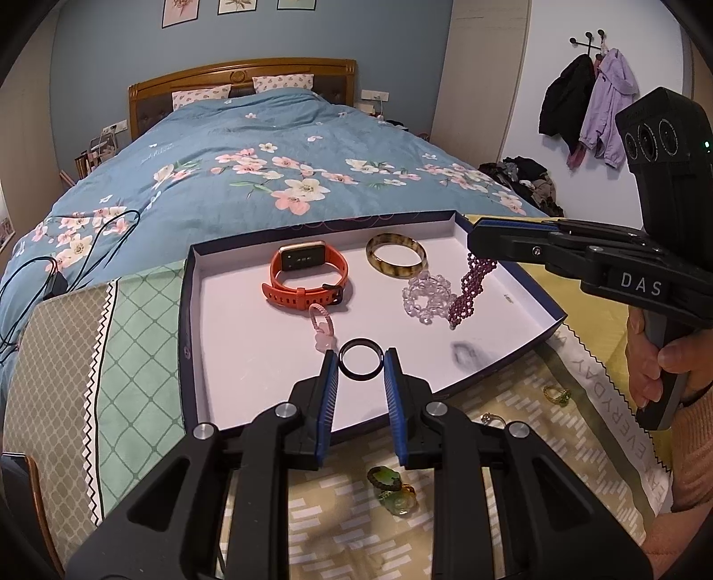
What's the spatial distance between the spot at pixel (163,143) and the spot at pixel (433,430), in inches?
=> I get 55.5 inches.
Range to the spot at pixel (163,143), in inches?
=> 34.9 inches or so.
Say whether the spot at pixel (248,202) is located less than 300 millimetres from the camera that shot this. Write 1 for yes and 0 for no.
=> 0
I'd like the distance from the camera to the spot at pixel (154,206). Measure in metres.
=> Depth: 0.421 metres.
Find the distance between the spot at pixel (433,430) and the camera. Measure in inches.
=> The spot at pixel (433,430) sits about 2.9 inches away.
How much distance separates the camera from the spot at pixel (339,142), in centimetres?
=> Close to 96.2 centimetres.
